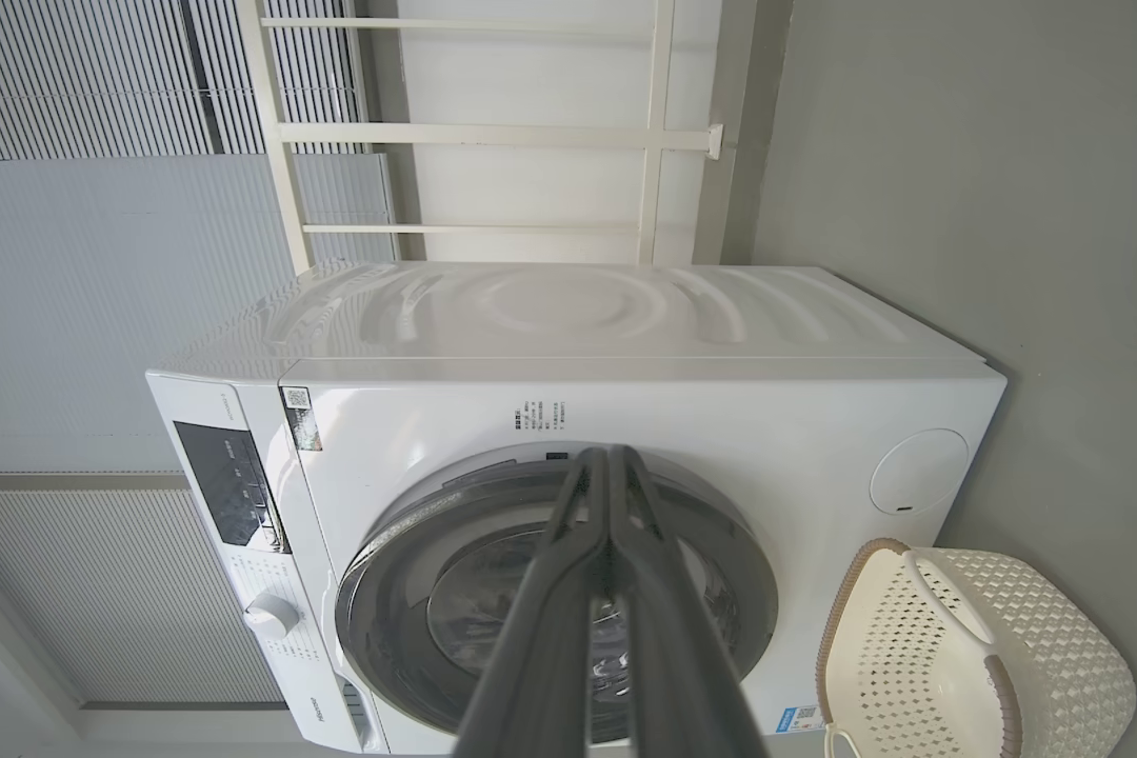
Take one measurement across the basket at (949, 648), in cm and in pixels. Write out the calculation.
True size ≈ 26.4 cm
Edges: (821, 648), (1114, 648)
Apparent size = 1114 − 821 = 293 px
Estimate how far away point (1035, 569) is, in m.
0.45
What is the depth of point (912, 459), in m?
0.49
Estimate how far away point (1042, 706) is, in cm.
33.3
